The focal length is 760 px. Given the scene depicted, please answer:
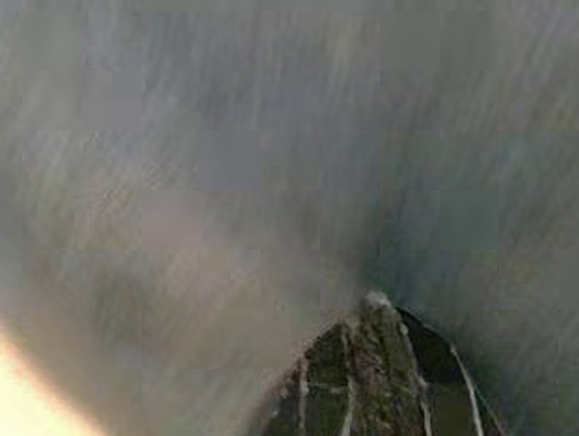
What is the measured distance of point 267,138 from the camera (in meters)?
0.10

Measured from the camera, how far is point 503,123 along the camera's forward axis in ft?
0.29

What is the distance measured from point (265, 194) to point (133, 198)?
0.02m

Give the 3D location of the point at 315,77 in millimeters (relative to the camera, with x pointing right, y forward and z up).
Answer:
(4, 101, 19)

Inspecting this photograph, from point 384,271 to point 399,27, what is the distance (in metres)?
0.03

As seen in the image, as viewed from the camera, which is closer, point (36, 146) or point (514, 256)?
point (514, 256)

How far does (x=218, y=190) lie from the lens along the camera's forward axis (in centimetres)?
10.7

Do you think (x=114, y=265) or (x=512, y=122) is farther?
(x=114, y=265)

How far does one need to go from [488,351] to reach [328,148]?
0.109 feet

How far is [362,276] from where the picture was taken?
10.4cm

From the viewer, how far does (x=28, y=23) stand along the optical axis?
11.3cm

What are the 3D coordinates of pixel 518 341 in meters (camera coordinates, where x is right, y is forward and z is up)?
(0.028, 0.094, -0.015)

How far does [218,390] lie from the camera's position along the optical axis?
0.359ft

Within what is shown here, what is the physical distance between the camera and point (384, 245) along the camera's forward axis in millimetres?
102

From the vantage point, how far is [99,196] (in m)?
0.11

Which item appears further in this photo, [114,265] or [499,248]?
[114,265]

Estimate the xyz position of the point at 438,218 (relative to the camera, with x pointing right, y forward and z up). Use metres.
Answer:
(0.019, 0.097, 0.000)

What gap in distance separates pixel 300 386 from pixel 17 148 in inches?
2.44

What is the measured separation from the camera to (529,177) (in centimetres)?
8.9

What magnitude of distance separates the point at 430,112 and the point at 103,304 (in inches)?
2.28

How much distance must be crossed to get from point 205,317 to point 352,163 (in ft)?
0.10
